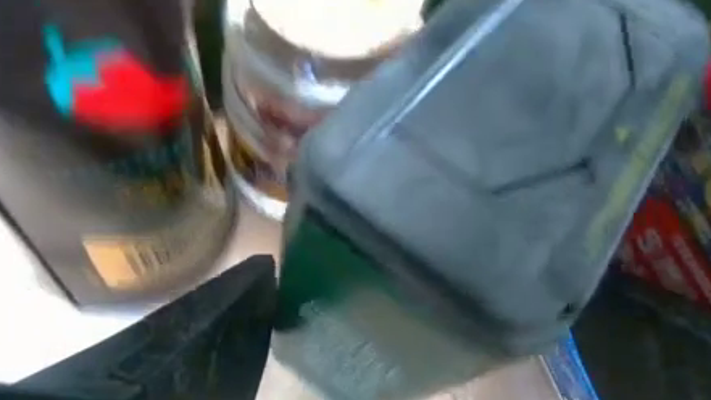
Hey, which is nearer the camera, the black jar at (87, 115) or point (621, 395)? The black jar at (87, 115)
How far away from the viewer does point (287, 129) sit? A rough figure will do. 100 mm
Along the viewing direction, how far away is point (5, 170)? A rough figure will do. 66 mm
